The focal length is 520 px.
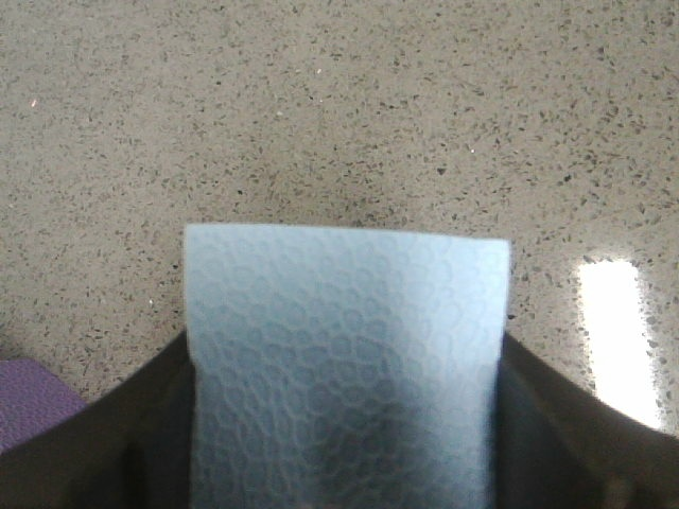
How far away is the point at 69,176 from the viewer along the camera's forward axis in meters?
0.268

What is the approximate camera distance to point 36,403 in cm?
21.7

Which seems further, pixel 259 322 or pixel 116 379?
pixel 116 379

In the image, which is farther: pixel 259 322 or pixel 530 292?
pixel 530 292

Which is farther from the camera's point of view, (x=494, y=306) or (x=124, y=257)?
(x=124, y=257)

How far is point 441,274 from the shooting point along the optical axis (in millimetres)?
93

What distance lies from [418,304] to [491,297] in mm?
14

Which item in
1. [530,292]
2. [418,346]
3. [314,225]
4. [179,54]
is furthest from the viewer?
[179,54]

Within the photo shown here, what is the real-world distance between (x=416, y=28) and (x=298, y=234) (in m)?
0.182

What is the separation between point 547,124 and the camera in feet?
0.724

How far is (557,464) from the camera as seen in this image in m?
0.073

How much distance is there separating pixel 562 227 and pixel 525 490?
0.486ft

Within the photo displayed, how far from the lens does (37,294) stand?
0.258m

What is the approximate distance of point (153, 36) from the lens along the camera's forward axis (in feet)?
0.903

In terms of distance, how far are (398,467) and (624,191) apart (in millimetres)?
166

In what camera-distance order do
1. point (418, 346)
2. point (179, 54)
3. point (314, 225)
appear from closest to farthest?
point (418, 346), point (314, 225), point (179, 54)

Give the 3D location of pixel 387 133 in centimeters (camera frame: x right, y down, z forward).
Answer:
(2.1, -4.4, 23.6)

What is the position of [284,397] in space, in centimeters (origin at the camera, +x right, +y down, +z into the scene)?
(-1.0, 3.0, 9.3)

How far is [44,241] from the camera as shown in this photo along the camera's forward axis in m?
0.264

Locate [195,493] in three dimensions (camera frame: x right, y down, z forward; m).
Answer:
(-0.026, 0.047, 0.094)

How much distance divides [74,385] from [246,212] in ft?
0.370

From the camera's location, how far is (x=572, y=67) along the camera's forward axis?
224 mm

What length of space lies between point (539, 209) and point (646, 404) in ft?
0.268
